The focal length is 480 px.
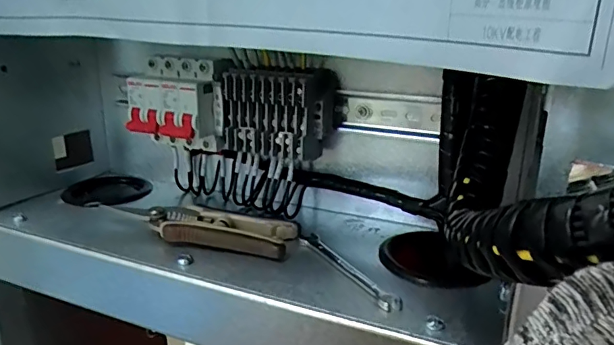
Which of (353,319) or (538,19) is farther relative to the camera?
(353,319)

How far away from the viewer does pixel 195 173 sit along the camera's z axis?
467 mm

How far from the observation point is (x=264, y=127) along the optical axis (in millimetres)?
386

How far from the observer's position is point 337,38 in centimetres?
24.8

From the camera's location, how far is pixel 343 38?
0.247 meters

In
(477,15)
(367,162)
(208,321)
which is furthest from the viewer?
(367,162)

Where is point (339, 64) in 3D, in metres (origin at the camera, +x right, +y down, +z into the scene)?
(0.027, -0.088, 0.389)

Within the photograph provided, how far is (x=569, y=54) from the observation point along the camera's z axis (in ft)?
0.567

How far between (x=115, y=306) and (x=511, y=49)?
31.5 centimetres

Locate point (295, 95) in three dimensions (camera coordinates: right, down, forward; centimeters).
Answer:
(-0.9, -5.9, 36.2)

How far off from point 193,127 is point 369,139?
0.146 m

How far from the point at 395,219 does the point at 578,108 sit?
8.89 inches

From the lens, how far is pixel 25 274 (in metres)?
0.381

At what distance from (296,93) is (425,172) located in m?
0.123

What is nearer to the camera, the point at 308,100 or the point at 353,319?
the point at 353,319

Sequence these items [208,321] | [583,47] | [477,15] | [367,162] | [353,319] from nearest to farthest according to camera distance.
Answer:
[583,47]
[477,15]
[353,319]
[208,321]
[367,162]

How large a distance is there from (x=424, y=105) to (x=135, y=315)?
0.884ft

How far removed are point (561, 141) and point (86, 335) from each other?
516mm

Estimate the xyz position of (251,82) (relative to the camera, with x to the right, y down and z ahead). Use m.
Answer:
(-0.044, -0.071, 0.378)

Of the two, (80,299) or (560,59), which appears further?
(80,299)

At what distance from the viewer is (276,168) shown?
0.408 meters

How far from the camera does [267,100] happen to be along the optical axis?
0.378m

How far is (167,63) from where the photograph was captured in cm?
41.8
